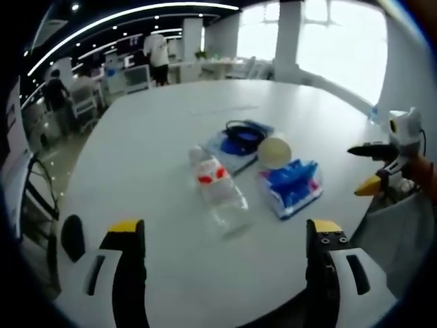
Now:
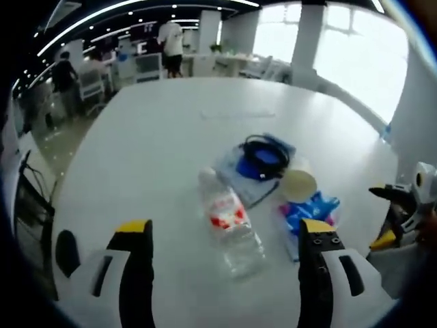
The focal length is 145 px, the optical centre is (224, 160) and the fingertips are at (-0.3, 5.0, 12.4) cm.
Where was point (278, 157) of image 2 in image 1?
[257, 135]
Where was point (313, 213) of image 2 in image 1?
[293, 176]
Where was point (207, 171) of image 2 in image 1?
[195, 148]
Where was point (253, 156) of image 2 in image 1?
[235, 137]
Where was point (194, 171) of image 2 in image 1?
[185, 153]
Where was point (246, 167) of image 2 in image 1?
[230, 146]
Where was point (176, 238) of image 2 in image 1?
[171, 205]
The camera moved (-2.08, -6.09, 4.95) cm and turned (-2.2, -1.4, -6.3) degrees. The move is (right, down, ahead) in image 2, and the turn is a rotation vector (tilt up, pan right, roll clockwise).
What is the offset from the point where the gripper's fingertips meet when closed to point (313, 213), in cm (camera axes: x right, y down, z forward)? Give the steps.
Match in image 1: (293, 176)
Lens distortion: too large to triangulate
Estimated depth ≈ 22.1 cm
Right of the camera ≈ 16.8 cm
Down from the camera ≈ 9.9 cm
From the fingertips = (right, down, depth) − fingertips = (16.8, 9.9, 22.1) − (-0.3, 5.0, 12.4) = (17.1, 4.9, 9.7) cm
Is that point where the fingertips would close? no
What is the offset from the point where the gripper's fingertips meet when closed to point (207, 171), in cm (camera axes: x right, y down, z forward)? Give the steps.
Match in image 1: (195, 148)
Lens distortion: small
With the camera's turn undone = (195, 148) rotated by (2.2, 1.4, 6.3) degrees = (200, 140)
Shift in y = 140 − 171 = -31 px
Pixels from centre = 140 − 160 = -20 px
Depth = (focal length × move down − pixels from centre × move ahead) / shift = (145 × (-6.09) − (-20) × 4.95) / (-31) = (-883.05 − (-99)) / (-31) = -784.05 / (-31) = 25.3 cm
Right of the camera = (x − centre x) × depth / focal length = (207 − 224) × 25.3 / 145 = -3.0 cm
Down from the camera = (y − centre y) × depth / focal length = (171 − 160) × 25.3 / 145 = 1.9 cm
From the fingertips = (right, down, depth) − fingertips = (-3.0, 1.9, 25.3) − (-0.3, 5.0, 12.4) = (-2.7, -3.1, 12.9) cm
Is that point where the fingertips would close? no
